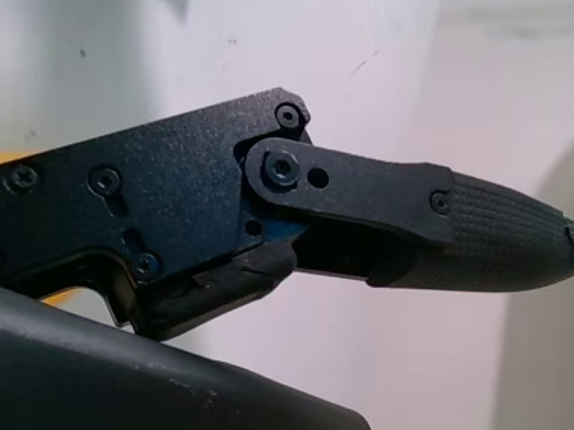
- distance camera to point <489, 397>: 61.1 centimetres
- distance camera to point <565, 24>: 77.9 centimetres
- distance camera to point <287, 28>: 43.7 centimetres
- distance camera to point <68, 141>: 26.6 centimetres
